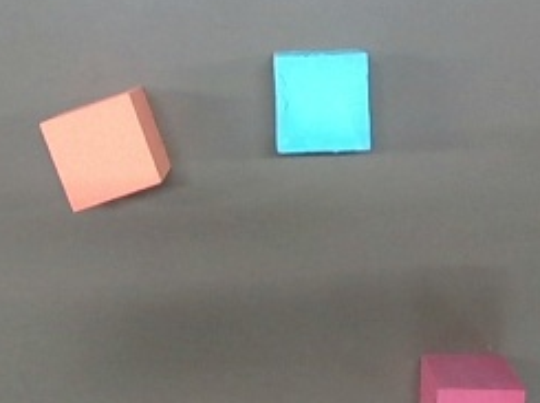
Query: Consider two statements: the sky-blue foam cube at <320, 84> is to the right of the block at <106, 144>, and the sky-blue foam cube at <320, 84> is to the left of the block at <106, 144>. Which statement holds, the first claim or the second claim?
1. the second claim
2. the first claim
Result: 2. the first claim
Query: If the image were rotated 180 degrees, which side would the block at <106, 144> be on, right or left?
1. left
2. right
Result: 2. right
